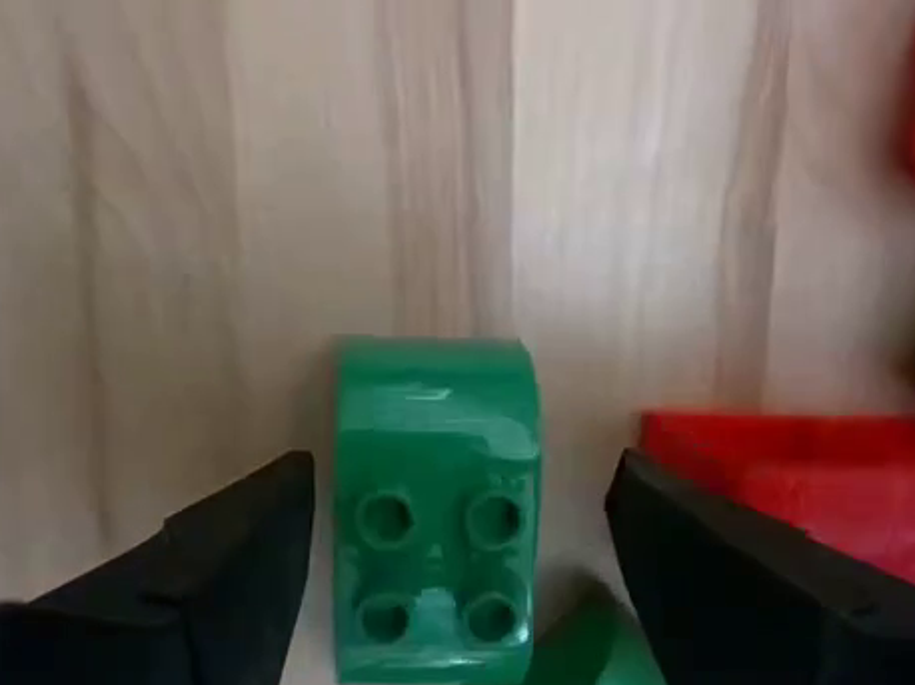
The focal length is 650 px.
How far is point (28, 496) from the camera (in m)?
0.112
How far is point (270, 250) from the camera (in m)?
0.109
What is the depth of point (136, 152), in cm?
10.6
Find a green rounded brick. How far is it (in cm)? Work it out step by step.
Pixel: (436, 508)
Edges: (332, 511), (537, 514)
Apparent span = √((537 - 332)² + (514 - 511)²) = 205 px
Actual span ≈ 3.0 cm
Distance from the camera = focal length · actual span / apparent span = 650 · 3.0 / 205 = 9.5 cm
